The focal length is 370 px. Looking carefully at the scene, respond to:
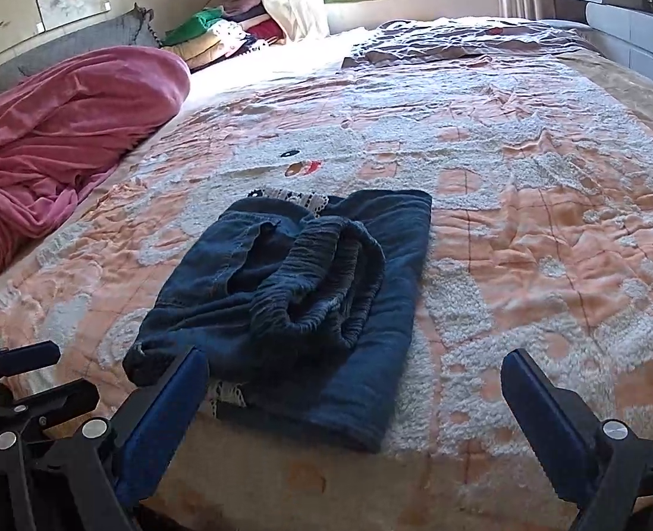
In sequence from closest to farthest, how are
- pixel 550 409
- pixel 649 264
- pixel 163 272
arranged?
pixel 550 409
pixel 649 264
pixel 163 272

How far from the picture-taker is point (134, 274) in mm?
385

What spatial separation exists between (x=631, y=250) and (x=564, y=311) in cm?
9.9

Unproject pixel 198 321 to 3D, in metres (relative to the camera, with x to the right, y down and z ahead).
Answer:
(-0.079, 0.034, 0.213)

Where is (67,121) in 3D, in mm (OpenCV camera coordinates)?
(-664, -350, 696)

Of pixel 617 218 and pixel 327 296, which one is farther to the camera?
pixel 617 218

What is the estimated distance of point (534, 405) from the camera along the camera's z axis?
0.08 m

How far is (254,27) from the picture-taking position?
2.14 m

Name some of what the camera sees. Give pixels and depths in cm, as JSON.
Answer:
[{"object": "bed", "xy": [596, 216], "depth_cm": 26.0}]

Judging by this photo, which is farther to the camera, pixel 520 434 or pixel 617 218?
pixel 617 218

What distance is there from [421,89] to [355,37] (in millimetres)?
1041

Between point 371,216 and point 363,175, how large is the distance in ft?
0.39

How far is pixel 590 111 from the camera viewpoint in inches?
15.94

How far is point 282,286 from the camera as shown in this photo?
19.7 centimetres

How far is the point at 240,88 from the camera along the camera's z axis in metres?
1.04

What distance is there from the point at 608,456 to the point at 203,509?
0.24 meters

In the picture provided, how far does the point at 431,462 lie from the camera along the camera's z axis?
0.544ft

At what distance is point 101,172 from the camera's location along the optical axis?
2.656ft
